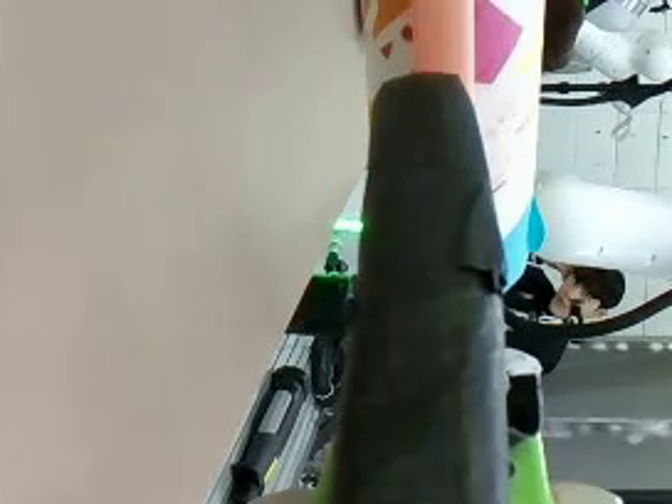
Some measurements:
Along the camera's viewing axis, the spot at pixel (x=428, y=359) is 10.1cm out.
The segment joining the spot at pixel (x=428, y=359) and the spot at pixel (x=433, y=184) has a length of 3.1cm.
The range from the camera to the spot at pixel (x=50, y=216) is 33.1cm.
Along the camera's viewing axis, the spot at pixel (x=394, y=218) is 11.9cm out.
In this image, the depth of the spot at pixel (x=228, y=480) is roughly 95.7cm.
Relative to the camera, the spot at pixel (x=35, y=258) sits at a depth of 32.2cm.
